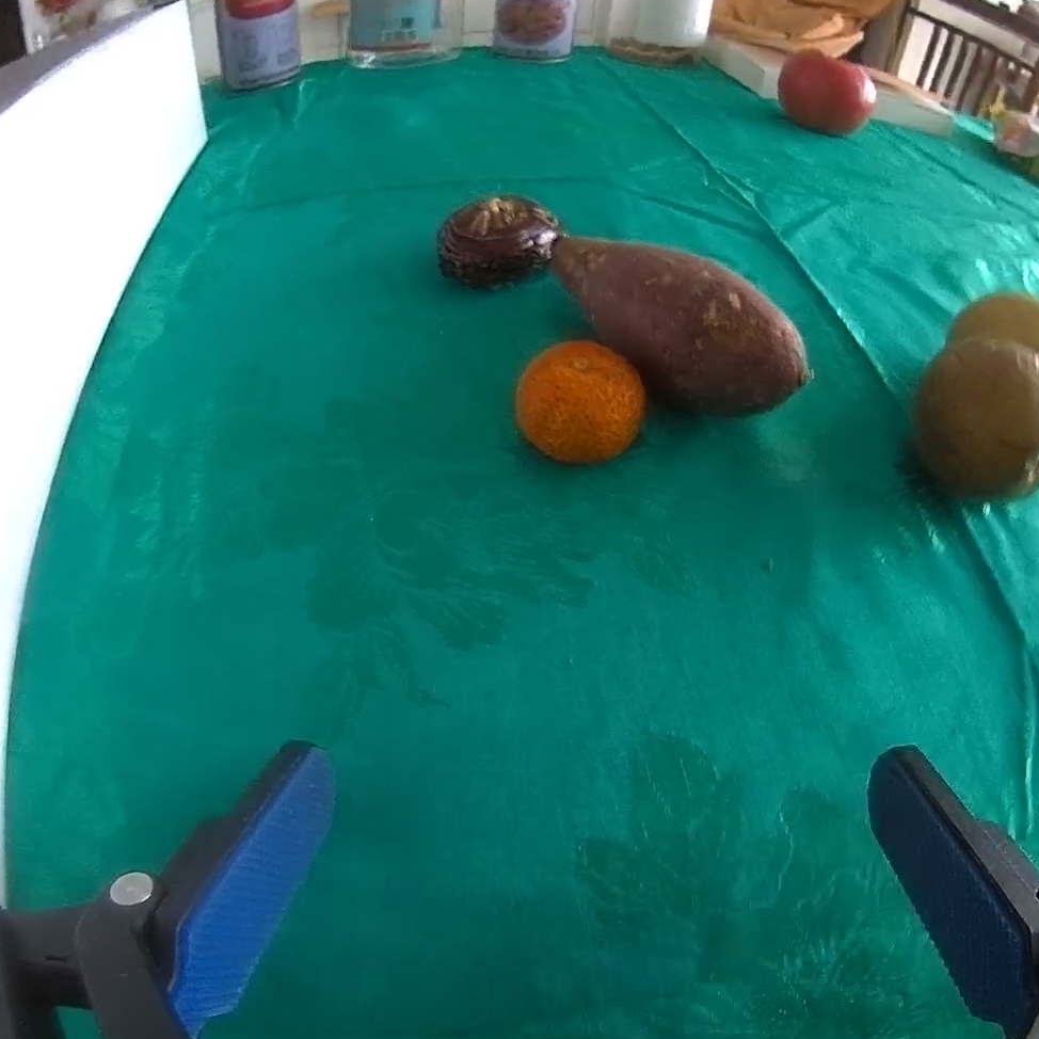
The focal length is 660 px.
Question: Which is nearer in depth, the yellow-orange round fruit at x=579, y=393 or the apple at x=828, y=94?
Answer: The yellow-orange round fruit.

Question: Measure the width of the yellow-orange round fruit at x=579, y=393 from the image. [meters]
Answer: About 0.031 metres.

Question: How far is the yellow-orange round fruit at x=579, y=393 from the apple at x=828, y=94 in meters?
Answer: About 0.354 metres.

